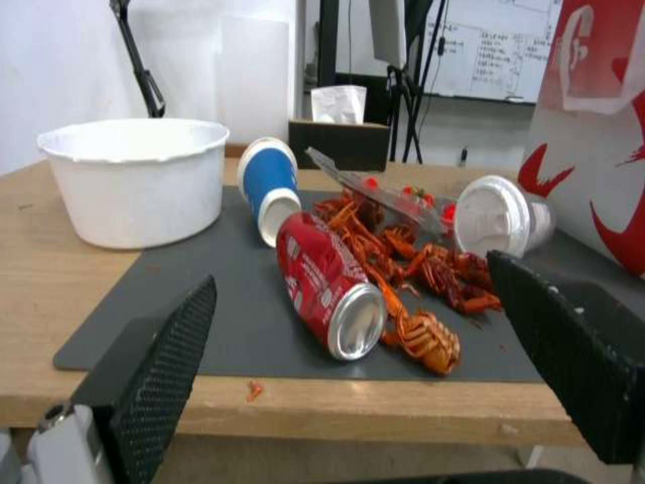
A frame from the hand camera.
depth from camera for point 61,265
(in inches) 14.5 in
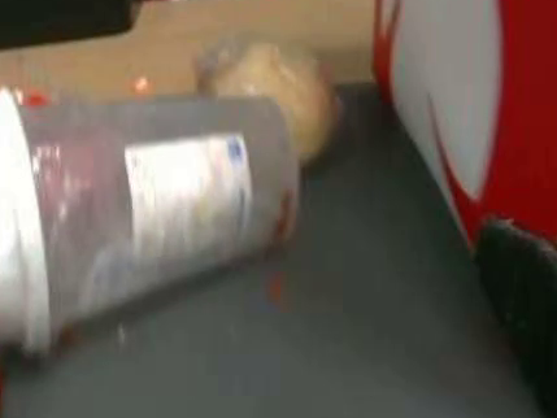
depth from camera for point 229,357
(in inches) 11.0 in
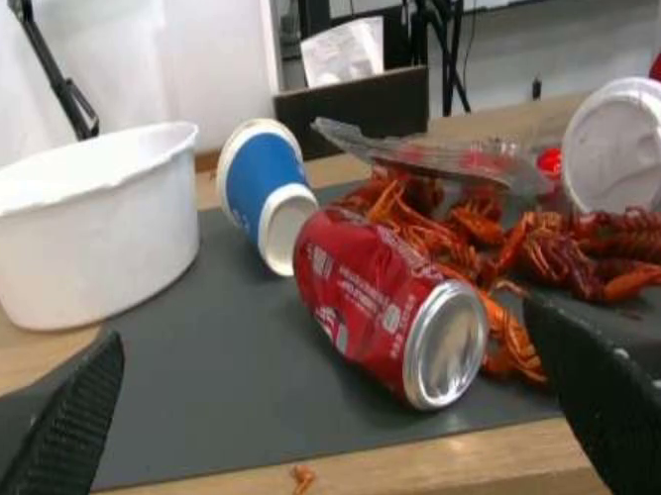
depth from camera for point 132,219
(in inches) 14.8 in
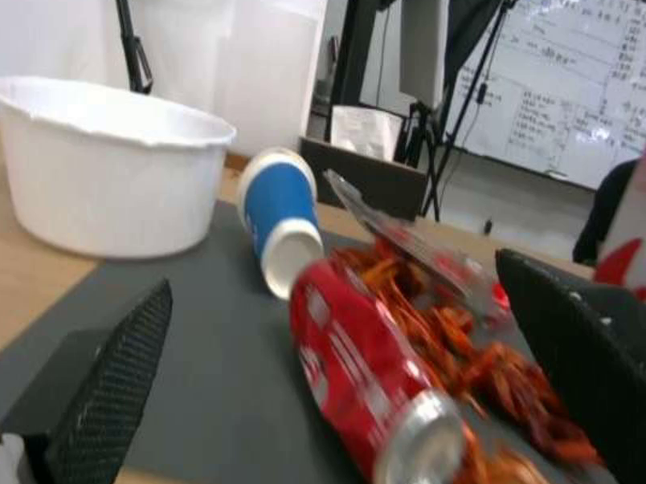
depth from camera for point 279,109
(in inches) 28.8 in
